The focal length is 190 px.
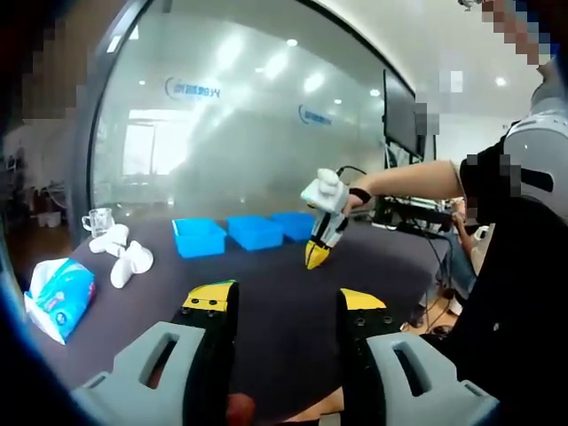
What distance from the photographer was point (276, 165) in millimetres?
842

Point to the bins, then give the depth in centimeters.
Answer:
(253, 232), 47.0 centimeters

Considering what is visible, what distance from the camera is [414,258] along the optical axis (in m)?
0.46

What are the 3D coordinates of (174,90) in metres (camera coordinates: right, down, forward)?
(-0.455, -0.465, 0.535)

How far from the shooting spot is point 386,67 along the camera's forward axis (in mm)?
1253

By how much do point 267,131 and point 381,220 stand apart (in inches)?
26.56

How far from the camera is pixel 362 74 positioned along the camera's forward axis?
1.07 meters

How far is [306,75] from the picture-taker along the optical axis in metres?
0.84

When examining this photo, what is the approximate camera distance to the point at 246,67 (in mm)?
667

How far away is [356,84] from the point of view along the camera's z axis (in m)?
1.05

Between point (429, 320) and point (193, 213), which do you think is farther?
point (429, 320)

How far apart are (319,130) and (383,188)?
0.69 metres

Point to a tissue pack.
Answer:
(55, 300)

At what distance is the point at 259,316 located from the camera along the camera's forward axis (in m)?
0.24

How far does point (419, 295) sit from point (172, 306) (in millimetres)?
440

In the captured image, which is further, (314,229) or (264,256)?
(264,256)

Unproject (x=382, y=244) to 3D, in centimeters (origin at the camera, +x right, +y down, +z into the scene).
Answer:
(32.9, 12.7, 59.5)

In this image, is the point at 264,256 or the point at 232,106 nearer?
the point at 264,256

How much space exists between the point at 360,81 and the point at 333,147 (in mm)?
645

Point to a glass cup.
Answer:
[96, 222]

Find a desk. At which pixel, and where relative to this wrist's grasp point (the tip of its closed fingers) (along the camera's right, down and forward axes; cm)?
(390, 253), offset (31.6, 8.8, 38.4)
